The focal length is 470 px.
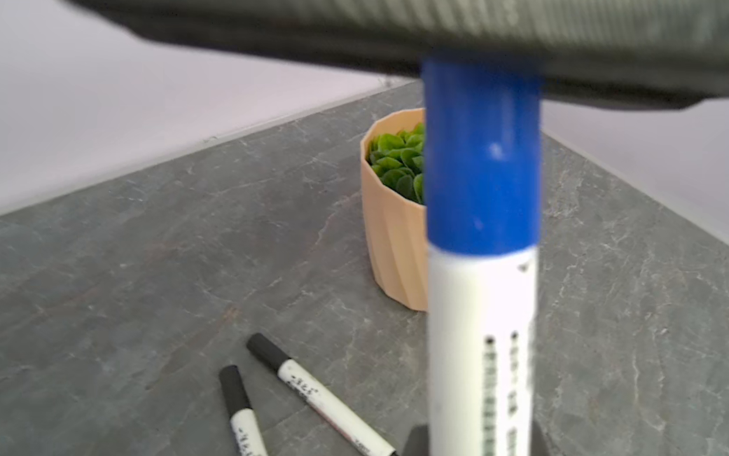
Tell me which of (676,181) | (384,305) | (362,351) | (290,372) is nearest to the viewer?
(290,372)

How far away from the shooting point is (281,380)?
0.369 meters

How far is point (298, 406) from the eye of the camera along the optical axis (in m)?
0.355

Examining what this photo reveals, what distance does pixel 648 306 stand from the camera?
0.418 meters

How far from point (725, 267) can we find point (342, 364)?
41.8 cm

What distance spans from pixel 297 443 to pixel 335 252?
16.4 cm

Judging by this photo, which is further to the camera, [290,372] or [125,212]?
[125,212]

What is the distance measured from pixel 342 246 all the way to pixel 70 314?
0.669 ft

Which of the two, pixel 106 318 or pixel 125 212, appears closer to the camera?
pixel 106 318

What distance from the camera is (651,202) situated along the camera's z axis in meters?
0.528

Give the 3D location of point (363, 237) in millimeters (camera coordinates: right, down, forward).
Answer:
(4, 7, 472)

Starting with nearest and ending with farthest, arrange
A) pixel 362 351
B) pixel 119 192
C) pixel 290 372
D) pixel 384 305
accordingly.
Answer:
pixel 290 372 < pixel 362 351 < pixel 384 305 < pixel 119 192

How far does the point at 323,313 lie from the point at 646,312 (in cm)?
29.6

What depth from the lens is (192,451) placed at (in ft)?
1.106

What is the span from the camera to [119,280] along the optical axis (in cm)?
43.2

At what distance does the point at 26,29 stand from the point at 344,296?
0.333m

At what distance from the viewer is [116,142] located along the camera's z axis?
0.526m

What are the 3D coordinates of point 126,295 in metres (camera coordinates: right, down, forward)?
(-0.177, 0.046, 0.420)

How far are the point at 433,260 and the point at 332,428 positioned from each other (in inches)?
12.51

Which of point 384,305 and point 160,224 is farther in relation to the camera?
point 160,224

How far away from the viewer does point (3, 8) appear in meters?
0.431

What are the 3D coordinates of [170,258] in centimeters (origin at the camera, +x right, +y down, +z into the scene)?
(-15.7, 2.2, 44.8)

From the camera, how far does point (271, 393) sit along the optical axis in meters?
0.362
